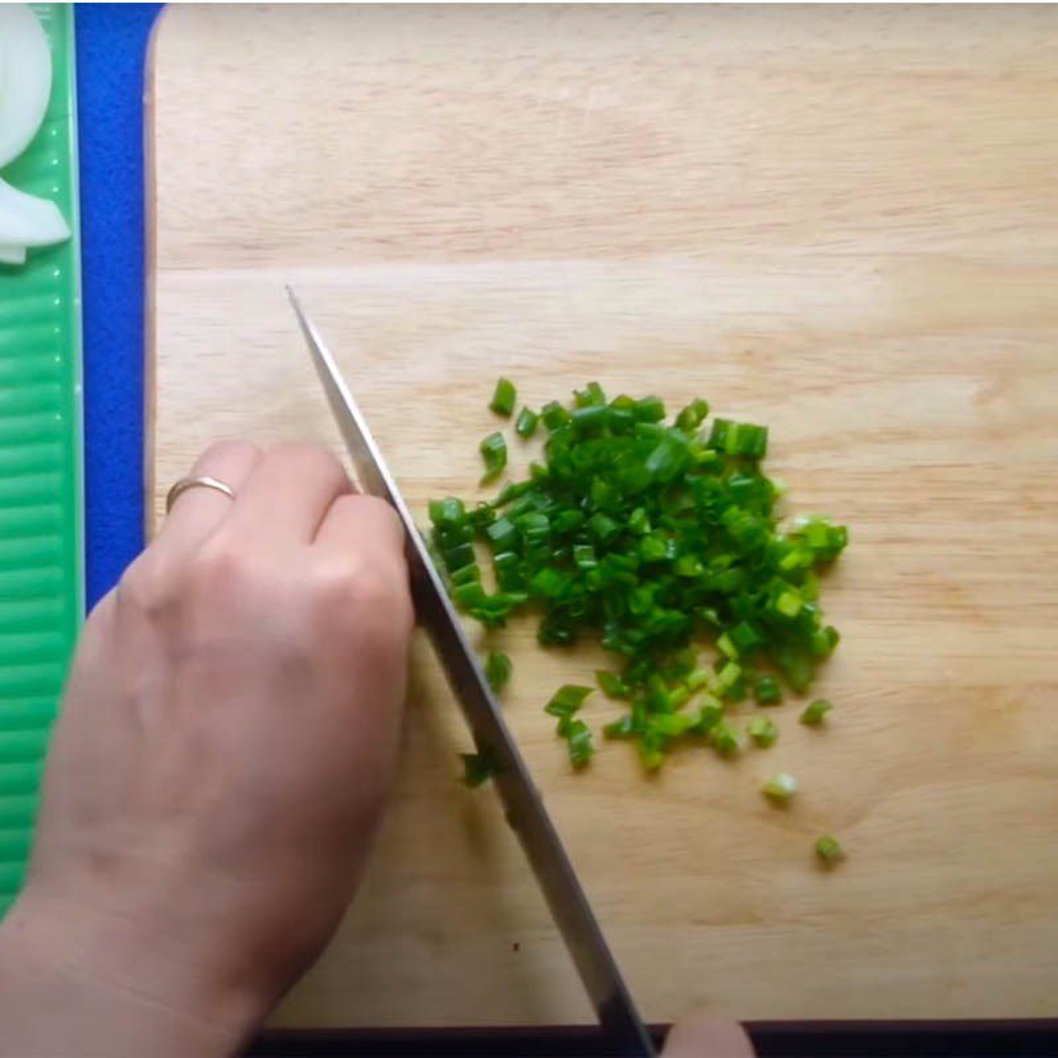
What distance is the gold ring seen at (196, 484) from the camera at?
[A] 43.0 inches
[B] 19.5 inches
B

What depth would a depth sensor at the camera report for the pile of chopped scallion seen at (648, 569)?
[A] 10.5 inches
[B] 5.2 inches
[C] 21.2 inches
C

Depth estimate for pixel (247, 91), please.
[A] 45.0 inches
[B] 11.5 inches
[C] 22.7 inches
C

